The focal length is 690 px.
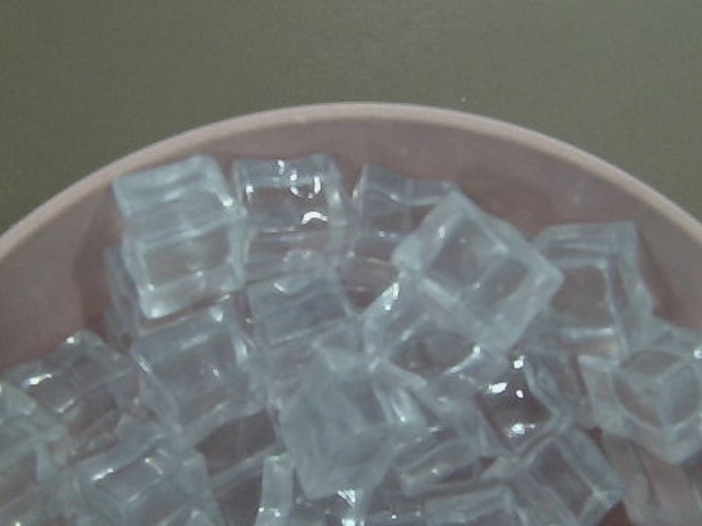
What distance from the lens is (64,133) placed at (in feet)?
0.78

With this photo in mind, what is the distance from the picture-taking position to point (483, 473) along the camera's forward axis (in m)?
0.17

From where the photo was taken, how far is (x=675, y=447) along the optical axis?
16.0 centimetres

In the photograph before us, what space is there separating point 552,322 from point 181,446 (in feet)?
0.31

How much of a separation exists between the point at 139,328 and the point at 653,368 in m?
0.12

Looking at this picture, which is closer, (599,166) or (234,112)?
(599,166)

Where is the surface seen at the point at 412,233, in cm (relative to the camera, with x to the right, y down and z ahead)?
(1.5, -0.7, 16.5)

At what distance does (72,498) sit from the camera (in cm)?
16.0

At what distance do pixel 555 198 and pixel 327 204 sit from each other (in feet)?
0.17

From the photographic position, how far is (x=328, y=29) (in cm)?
25.2

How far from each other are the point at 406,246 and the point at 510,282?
1.03 inches

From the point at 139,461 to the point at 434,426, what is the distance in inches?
2.77

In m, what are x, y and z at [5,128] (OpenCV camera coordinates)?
(-0.118, -0.046, 0.235)

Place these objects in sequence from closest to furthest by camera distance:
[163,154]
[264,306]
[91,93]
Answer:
[163,154]
[264,306]
[91,93]

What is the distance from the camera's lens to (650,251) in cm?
15.7

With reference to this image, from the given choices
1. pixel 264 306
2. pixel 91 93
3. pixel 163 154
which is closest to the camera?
pixel 163 154

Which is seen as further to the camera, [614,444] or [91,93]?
[91,93]

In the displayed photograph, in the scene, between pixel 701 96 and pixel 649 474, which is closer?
pixel 649 474

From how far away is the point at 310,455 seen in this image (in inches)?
6.39

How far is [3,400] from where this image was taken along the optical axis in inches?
6.07

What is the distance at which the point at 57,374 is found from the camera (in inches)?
6.38

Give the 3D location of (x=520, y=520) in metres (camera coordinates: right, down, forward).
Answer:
(0.042, 0.063, 0.170)
